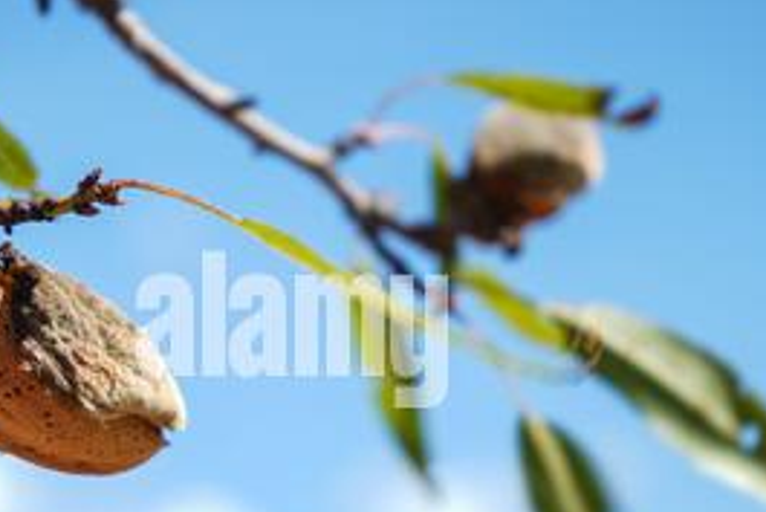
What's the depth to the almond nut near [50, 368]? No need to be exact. Roughly 334 millimeters.
